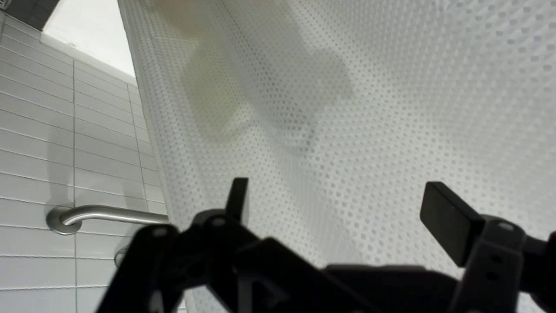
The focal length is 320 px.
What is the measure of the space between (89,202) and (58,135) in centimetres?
25.9

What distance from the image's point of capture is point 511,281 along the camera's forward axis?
8.2 cm

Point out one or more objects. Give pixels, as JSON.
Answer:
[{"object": "dotted curtain", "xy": [313, 112]}]

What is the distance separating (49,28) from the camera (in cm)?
129.3

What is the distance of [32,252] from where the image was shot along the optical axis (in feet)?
2.42

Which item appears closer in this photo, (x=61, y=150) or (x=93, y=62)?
(x=61, y=150)

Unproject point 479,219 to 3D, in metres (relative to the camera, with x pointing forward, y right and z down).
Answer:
(0.125, 0.079, 0.025)

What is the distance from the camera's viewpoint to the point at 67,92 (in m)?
1.15

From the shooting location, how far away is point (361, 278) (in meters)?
0.09

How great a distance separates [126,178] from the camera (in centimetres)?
108.0

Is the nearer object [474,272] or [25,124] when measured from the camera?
[474,272]

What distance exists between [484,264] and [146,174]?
47.01 inches

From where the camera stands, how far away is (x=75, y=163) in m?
0.98

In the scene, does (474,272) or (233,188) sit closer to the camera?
(474,272)

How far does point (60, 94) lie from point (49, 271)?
2.173 ft

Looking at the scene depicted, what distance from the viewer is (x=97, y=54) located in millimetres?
1401

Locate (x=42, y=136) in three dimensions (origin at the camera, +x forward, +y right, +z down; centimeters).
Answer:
(96.0, -71.0, -6.2)
